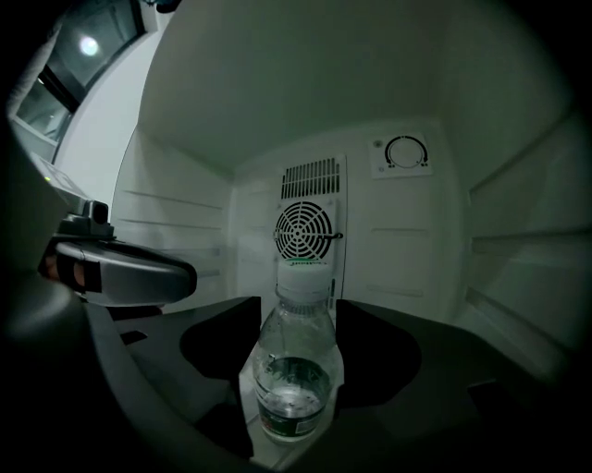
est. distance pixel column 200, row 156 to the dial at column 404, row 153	29.6 cm
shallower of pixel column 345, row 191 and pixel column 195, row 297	Pixel column 345, row 191
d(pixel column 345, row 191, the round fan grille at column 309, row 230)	5.8 cm
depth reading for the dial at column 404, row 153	11.4 cm
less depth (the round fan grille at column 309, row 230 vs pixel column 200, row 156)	The round fan grille at column 309, row 230
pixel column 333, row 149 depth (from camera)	15.6 cm
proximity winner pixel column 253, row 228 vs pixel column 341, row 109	Pixel column 341, row 109
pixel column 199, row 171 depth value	20.3 cm
